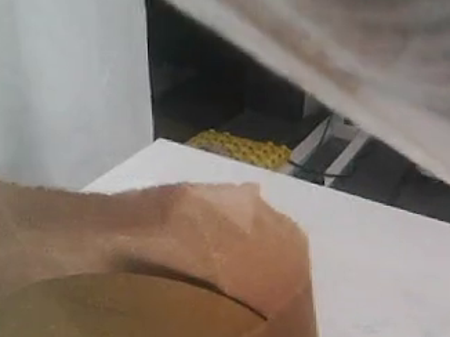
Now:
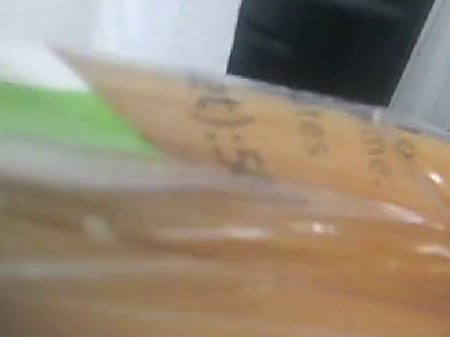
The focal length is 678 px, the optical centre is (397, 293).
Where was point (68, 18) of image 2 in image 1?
out of view
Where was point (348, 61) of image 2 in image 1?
out of view
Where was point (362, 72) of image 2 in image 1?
out of view
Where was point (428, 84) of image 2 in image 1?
out of view
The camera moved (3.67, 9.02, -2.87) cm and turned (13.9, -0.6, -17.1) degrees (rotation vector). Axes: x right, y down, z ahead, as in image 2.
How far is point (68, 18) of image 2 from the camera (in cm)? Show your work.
Same point in image 1: out of view, so can't triangulate
Depth ≈ 66.3 cm
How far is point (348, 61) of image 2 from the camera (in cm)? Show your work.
Same point in image 1: out of view, so can't triangulate
Depth ≈ 209.0 cm
